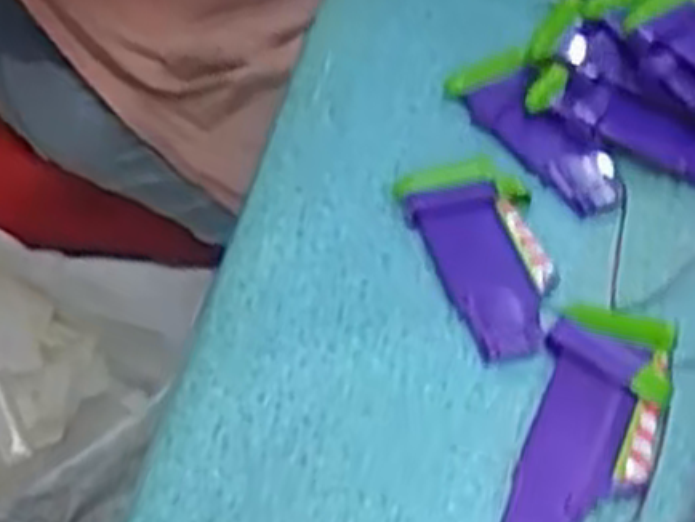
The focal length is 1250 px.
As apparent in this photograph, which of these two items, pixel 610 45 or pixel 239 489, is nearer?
pixel 239 489

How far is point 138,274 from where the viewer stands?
0.88 metres

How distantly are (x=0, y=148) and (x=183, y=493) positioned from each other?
1.932 feet

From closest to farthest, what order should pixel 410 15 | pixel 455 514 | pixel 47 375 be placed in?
pixel 455 514, pixel 410 15, pixel 47 375

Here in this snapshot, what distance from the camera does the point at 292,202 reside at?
1.531 feet

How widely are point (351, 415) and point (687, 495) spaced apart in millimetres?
106

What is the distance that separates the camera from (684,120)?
46.5 centimetres

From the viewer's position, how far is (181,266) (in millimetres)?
871

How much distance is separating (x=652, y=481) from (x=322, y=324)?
123 mm

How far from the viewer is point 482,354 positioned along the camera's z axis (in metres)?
0.41

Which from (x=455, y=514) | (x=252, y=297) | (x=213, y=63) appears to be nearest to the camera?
(x=455, y=514)

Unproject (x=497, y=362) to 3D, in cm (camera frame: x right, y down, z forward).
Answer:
(4.9, 3.3, 40.4)

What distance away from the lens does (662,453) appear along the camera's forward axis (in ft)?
1.25

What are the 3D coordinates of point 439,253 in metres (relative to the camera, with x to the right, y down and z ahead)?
(0.032, -0.002, 0.439)

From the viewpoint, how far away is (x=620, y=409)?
384 millimetres

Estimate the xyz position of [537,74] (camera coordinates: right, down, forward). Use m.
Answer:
(0.073, -0.072, 0.485)

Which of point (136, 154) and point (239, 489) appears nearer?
point (239, 489)

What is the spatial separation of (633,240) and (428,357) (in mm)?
94

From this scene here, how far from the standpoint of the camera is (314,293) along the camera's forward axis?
17.28 inches

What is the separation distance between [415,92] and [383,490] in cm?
19.4

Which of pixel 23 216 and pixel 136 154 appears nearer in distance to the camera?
pixel 136 154

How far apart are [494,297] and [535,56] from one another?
11.8 cm

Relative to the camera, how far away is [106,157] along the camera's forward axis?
85.3cm
